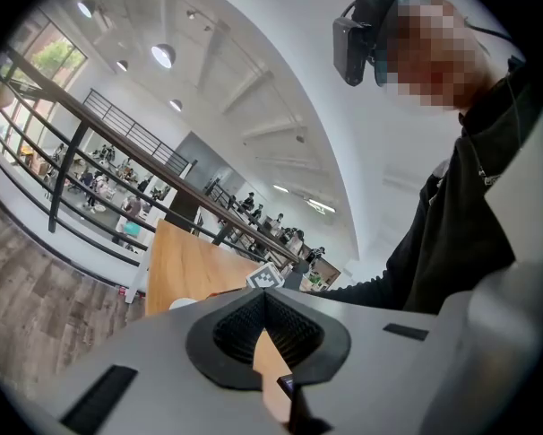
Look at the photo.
From the viewpoint of this photo, the surface at <181, 303> is 32.7 centimeters away.
Out of the surface at <149, 308> and the surface at <165, 268>, closest to the camera is the surface at <149, 308>.
The surface at <159, 292> is at a depth of 30.1 centimeters.
Of the surface at <204, 294> and the surface at <147, 159>, the camera is farther from the surface at <147, 159>.
